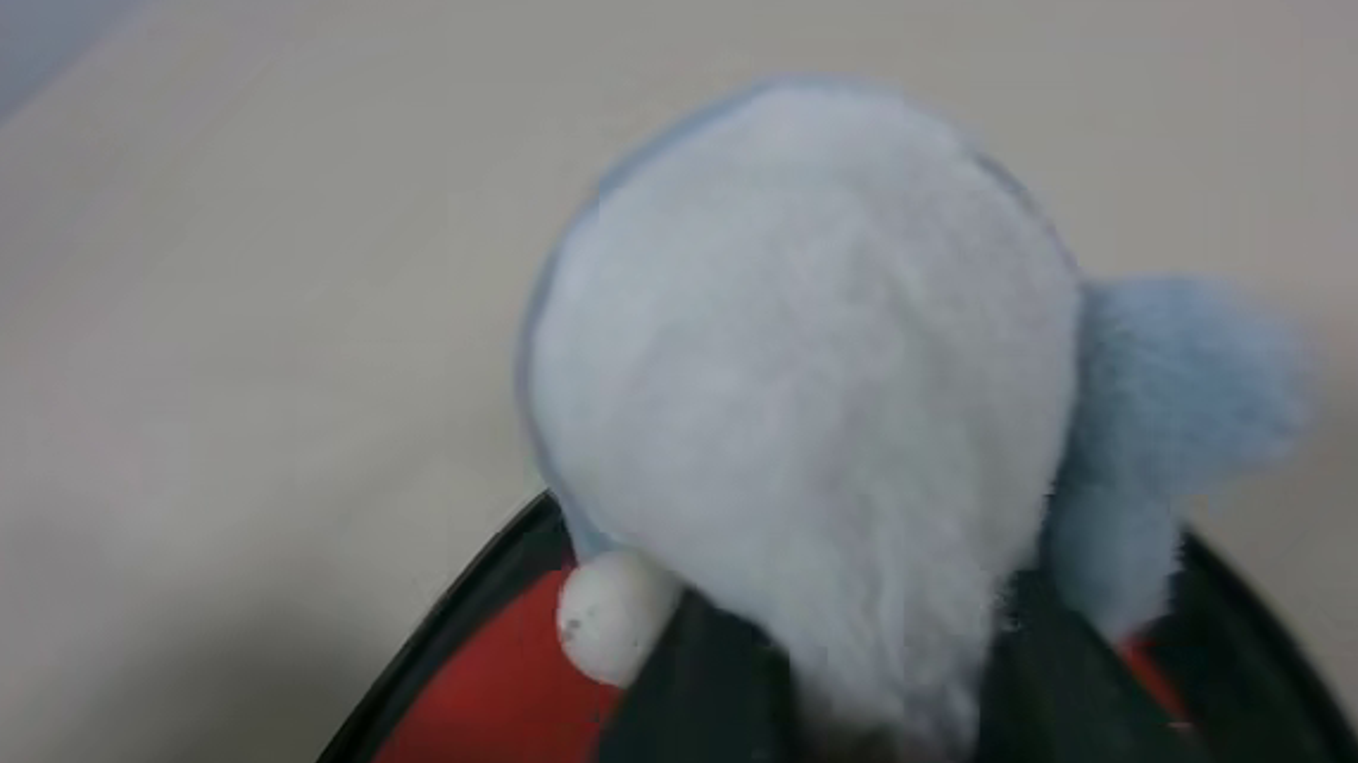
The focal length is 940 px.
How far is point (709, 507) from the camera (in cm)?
6.9
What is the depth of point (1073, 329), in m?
0.08
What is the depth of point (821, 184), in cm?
7.2
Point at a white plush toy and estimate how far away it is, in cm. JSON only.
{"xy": [828, 383], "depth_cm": 6.5}
